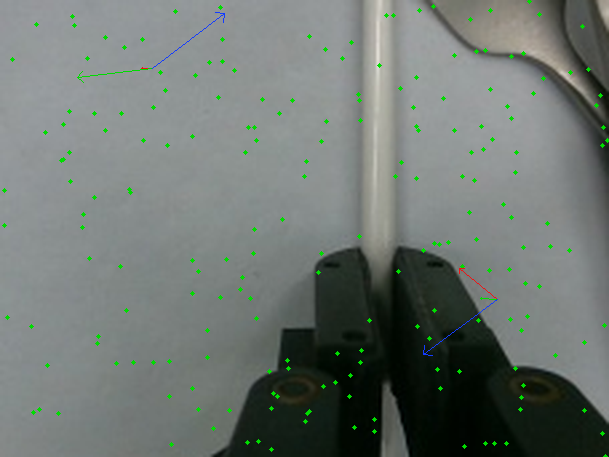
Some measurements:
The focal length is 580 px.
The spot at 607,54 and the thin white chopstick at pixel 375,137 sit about 4.0 cm from each other.
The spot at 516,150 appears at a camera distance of 10.5 cm.
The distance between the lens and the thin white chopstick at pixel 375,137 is 10.3 cm.
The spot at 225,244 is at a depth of 10.6 cm.
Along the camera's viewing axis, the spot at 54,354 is 10.8 cm out.
